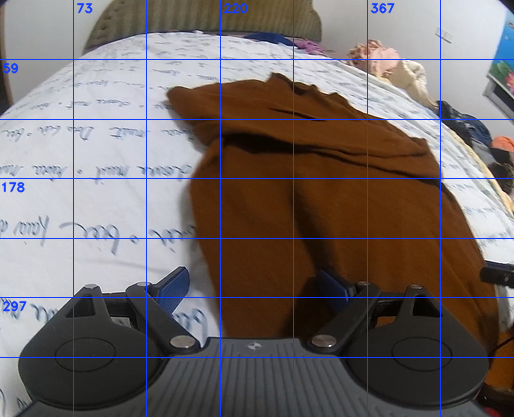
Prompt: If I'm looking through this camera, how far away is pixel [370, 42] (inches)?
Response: 39.6 in

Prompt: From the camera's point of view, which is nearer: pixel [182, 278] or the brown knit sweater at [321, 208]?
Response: pixel [182, 278]

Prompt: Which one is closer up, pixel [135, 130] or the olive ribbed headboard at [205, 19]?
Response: pixel [135, 130]

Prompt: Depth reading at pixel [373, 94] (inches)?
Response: 21.1 in

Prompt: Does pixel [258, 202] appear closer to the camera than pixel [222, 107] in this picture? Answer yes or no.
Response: yes

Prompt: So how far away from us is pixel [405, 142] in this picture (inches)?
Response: 13.9 in

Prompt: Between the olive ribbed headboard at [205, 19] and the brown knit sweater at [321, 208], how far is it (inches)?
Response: 54.8 in

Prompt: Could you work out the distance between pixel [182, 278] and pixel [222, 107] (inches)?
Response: 8.5 in

